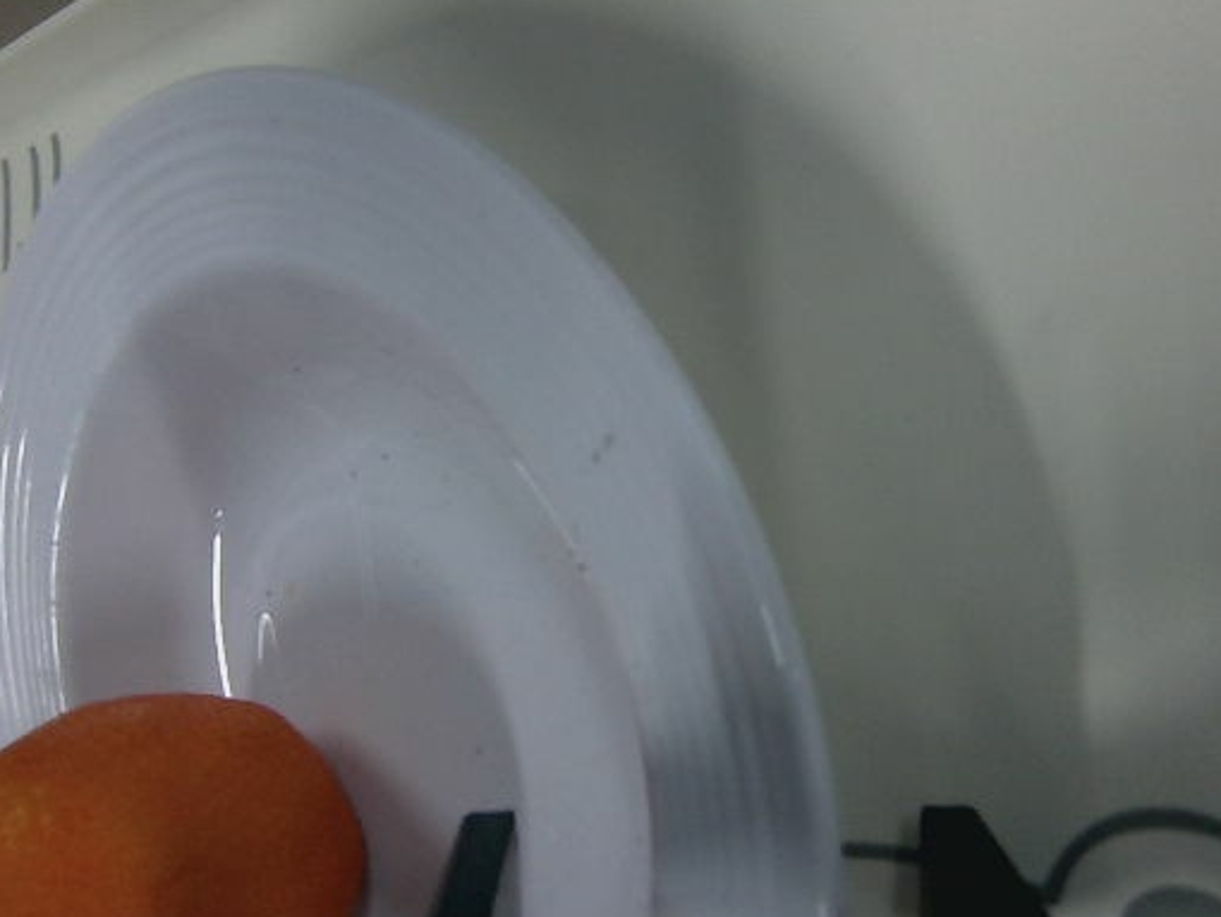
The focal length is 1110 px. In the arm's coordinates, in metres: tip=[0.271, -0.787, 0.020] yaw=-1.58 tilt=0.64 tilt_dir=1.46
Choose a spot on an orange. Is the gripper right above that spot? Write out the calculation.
Orange: at (159, 848)
Going straight down, the gripper lands at: (716, 867)
Error right in the image ≈ -0.082 m
Error up in the image ≈ -0.004 m
Image right, in the arm's axes = (cos(yaw), sin(yaw)) = (cos(-1.58), sin(-1.58)) = (-0.009, -1.000)
Image up, in the arm's axes = (-sin(yaw), cos(yaw)) = (1.000, -0.009)
Move = error right * image right + error up * image up = -0.082 * (-0.009, -1.000) + (-0.004) * (1.000, -0.009) = (-0.003, 0.082) m
Goal = tip + move = (0.271, -0.787) + (-0.003, 0.082) = (0.268, -0.705) m
Distance to move = sqrt((-0.003)^2 + 0.082^2) = 0.082 m
Lined up (within 0.02 m)? 0.082 >= 0.02, so no
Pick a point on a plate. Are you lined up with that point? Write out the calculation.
Plate: at (345, 453)
Going straight down, the gripper lands at: (716, 867)
Error right in the image ≈ -0.086 m
Error up in the image ≈ 0.058 m
Image right, in the arm's axes = (cos(yaw), sin(yaw)) = (cos(-1.58), sin(-1.58)) = (-0.009, -1.000)
Image up, in the arm's axes = (-sin(yaw), cos(yaw)) = (1.000, -0.009)
Move = error right * image right + error up * image up = -0.086 * (-0.009, -1.000) + 0.058 * (1.000, -0.009) = (0.059, 0.085) m
Goal = tip + move = (0.271, -0.787) + (0.059, 0.085) = (0.330, -0.702) m
Distance to move = sqrt(0.059^2 + 0.085^2) = 0.103 m
Lined up (within 0.02 m)? 0.103 >= 0.02, so no
